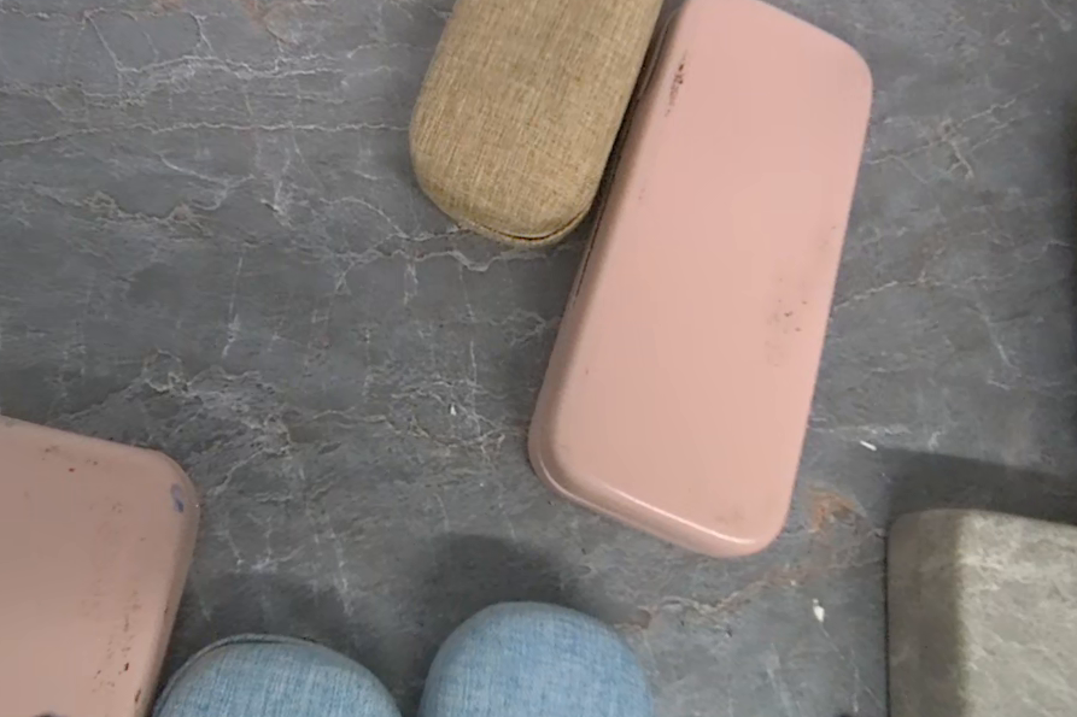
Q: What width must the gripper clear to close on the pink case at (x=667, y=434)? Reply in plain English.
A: Around 2.8 in across.
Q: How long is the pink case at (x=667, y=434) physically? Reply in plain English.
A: Probably 6.4 in.
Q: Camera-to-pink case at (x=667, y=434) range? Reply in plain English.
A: 8.6 in from the camera.
